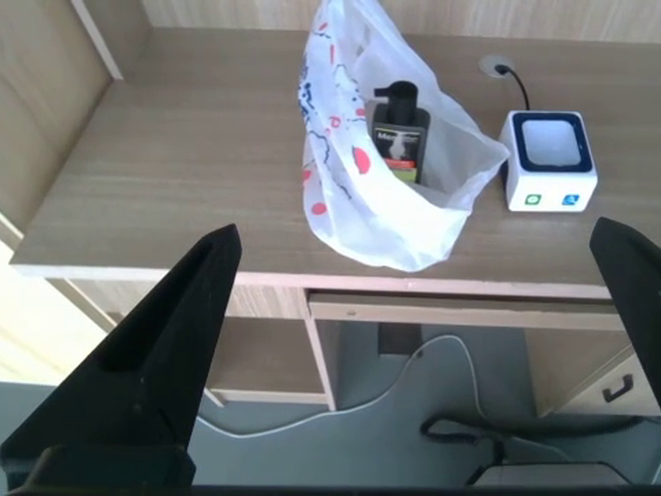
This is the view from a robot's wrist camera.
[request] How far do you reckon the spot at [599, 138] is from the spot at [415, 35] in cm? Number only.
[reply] 33.9
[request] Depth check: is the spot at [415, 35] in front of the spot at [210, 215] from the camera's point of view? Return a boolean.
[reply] false
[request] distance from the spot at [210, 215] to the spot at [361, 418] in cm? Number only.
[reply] 72.5
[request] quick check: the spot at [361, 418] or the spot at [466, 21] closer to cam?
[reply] spot at [466, 21]
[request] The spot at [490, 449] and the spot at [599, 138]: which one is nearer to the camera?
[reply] spot at [599, 138]
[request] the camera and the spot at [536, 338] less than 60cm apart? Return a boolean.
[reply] false
